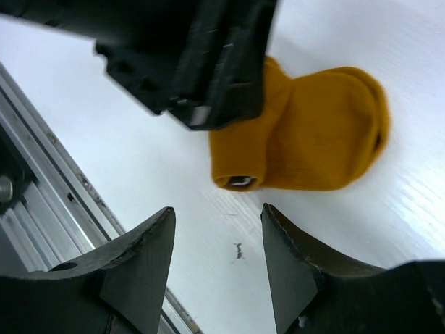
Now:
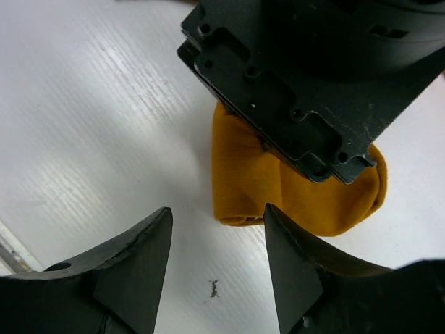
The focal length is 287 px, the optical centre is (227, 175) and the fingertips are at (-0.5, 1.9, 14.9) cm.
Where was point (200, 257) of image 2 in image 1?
[224, 222]
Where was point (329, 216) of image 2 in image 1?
[336, 168]
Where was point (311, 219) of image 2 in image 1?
[315, 175]
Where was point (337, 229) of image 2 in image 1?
[344, 180]
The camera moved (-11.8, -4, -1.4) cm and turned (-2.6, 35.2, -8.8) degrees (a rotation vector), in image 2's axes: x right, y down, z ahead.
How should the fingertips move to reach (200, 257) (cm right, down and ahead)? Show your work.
In image 1: (224, 222)
Lens distortion: small
Corrected for the turn = (224, 222) rotated by (2.6, -35.2, 8.8) degrees = (13, 201)
Parallax in x = 13 - 200 = -187 px
Pixels from centre = 13 - 227 = -214 px
Depth = (focal length × move right - pixels from centre × move ahead) / parallax = (287 × (-11.8) - (-214) × (-1.4)) / (-187) = (-3386.6 - 299.6) / (-187) = -3686.2 / (-187) = 19.7 cm
Right of the camera = (x - centre x) × depth / focal length = (200 - 227) × 19.7 / 287 = -1.9 cm
Down from the camera = (y - centre y) × depth / focal length = (257 - 175) × 19.7 / 287 = 5.6 cm
Offset = (right, down, depth) - fingertips = (-1.9, 5.6, 19.7) - (-0.5, 1.9, 14.9) = (-1.4, 3.7, 4.8) cm
Would the fingertips close on that exact spot? no
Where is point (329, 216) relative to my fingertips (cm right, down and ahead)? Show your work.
In image 1: (336, 168)
Lens distortion: small
Corrected for the turn = (336, 168) rotated by (2.6, -35.2, 8.8) degrees = (155, 158)
Parallax in x = 155 - 329 = -174 px
Pixels from centre = 155 - 227 = -72 px
Depth = (focal length × move right - pixels from centre × move ahead) / parallax = (287 × (-11.8) - (-72) × (-1.4)) / (-174) = (-3386.6 - 100.8) / (-174) = -3487.4 / (-174) = 20.0 cm
Right of the camera = (x - centre x) × depth / focal length = (329 - 227) × 20.0 / 287 = 7.1 cm
Down from the camera = (y - centre y) × depth / focal length = (216 - 175) × 20.0 / 287 = 2.9 cm
Offset = (right, down, depth) - fingertips = (7.1, 2.9, 20.0) - (-0.5, 1.9, 14.9) = (7.6, 1.0, 5.1) cm
Would the fingertips close on that exact spot? no
